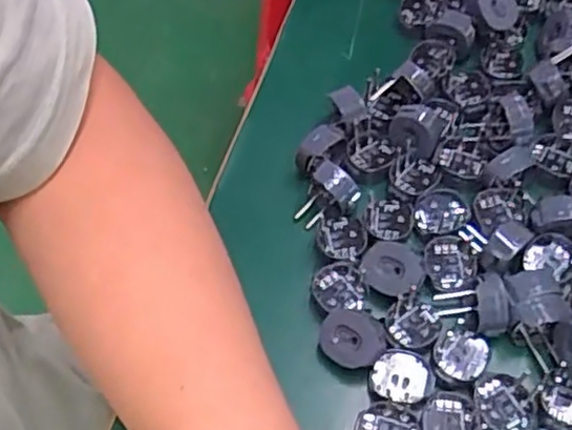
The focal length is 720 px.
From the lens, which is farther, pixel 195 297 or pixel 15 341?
pixel 15 341

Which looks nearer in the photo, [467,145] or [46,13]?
[46,13]

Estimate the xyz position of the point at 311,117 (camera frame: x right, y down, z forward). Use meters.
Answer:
(0.014, -0.056, 0.415)

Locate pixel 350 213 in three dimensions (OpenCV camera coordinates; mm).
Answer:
(33, 0, 371)

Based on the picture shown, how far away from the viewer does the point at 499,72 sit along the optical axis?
0.42 meters

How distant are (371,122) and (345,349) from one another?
133mm

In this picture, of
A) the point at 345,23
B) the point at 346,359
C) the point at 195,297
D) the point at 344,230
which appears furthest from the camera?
the point at 345,23

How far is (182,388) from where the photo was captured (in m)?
0.27

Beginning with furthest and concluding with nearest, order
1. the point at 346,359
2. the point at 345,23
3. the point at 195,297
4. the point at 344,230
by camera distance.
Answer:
the point at 345,23 > the point at 344,230 > the point at 346,359 > the point at 195,297

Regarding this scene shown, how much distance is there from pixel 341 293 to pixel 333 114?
115 millimetres

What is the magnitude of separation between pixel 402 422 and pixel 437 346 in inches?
1.58

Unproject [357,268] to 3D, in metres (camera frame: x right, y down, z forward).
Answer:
(0.035, 0.026, 0.351)

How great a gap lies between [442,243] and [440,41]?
5.15 inches

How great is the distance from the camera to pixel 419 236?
366 millimetres

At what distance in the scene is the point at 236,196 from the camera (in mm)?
399

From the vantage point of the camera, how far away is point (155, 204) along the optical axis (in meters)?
0.32

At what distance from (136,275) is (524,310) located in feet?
0.58

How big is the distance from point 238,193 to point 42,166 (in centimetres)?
11.7

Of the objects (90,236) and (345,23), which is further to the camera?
(345,23)

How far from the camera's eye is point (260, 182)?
1.304 ft

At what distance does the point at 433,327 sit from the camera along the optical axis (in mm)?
339

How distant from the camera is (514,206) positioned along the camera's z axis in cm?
36.7

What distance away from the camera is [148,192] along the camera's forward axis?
0.33 m
